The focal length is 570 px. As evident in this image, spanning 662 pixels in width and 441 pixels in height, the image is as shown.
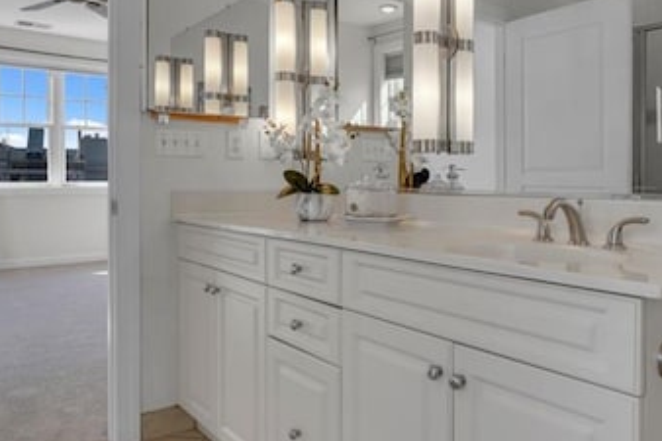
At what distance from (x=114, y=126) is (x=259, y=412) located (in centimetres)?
120

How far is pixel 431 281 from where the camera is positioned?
123 cm

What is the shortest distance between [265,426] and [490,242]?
0.92 m

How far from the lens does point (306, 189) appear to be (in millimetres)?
2132

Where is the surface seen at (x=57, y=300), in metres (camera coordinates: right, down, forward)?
(-2.18, 0.63, 4.92)

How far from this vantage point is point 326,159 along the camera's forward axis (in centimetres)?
228

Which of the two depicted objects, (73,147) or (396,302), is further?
(73,147)

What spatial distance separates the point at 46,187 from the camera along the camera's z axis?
677 centimetres

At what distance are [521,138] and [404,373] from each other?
83 cm

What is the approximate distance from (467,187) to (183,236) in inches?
45.5

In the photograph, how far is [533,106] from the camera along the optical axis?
65.4 inches

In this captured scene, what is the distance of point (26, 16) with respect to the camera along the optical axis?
19.3ft

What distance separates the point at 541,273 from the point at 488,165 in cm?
89

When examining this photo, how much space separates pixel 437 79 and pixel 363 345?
3.28ft

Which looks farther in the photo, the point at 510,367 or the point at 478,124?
the point at 478,124

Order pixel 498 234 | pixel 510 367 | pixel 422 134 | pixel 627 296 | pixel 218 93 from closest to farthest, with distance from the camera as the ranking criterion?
pixel 627 296 → pixel 510 367 → pixel 498 234 → pixel 422 134 → pixel 218 93

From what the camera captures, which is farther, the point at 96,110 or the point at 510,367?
the point at 96,110

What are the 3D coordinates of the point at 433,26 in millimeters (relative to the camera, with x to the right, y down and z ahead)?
(365, -683, 1914)

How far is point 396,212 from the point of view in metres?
2.03

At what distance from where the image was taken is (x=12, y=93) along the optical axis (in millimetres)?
6568

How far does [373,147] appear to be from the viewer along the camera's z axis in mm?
2281

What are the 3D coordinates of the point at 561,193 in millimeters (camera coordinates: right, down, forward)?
(666, -80, 1570)

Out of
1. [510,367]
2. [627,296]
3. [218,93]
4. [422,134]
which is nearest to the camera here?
[627,296]
